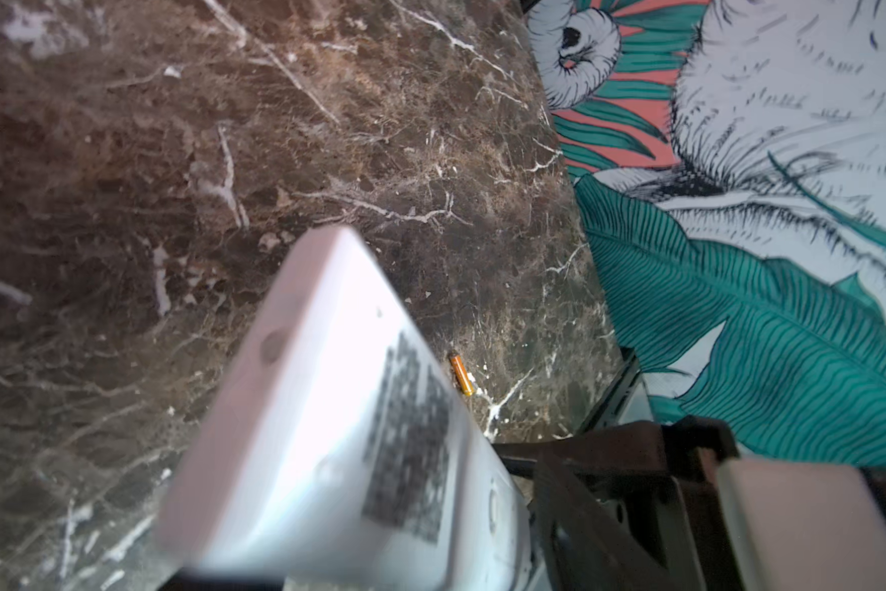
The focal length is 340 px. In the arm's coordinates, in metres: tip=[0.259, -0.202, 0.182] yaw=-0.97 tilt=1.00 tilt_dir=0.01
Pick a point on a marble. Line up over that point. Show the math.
Marble: pixel (168, 127)
Where the gripper would land: (234, 429)
Error right in the image ≈ -0.067 m
Error up in the image ≈ 0.177 m
Image right, in the arm's axes = (cos(yaw), sin(yaw)) = (cos(-0.97), sin(-0.97)) = (0.565, -0.825)
Image up, in the arm's axes = (-sin(yaw), cos(yaw)) = (0.825, 0.565)
Move = error right × image right + error up × image up = -0.067 × (0.565, -0.825) + 0.177 × (0.825, 0.565) = (0.108, 0.155) m
Target = tip + move = (0.259, -0.202) + (0.108, 0.155) = (0.367, -0.047) m
Length of the move = √(0.108² + 0.155²) = 0.189 m
Lined up before the move (within 0.02 m)? 0.189 ≥ 0.02, so no
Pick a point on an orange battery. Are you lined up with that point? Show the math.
Orange battery: pixel (452, 357)
Where the gripper would land: (234, 429)
Error right in the image ≈ 0.203 m
Error up in the image ≈ 0.054 m
Image right, in the arm's axes = (cos(yaw), sin(yaw)) = (cos(-0.97), sin(-0.97)) = (0.565, -0.825)
Image up, in the arm's axes = (-sin(yaw), cos(yaw)) = (0.825, 0.565)
Move = error right × image right + error up × image up = 0.203 × (0.565, -0.825) + 0.054 × (0.825, 0.565) = (0.159, -0.137) m
Target = tip + move = (0.259, -0.202) + (0.159, -0.137) = (0.418, -0.339) m
Length of the move = √(0.159² + (-0.137)²) = 0.210 m
Lined up (within 0.02 m)? 0.210 ≥ 0.02, so no
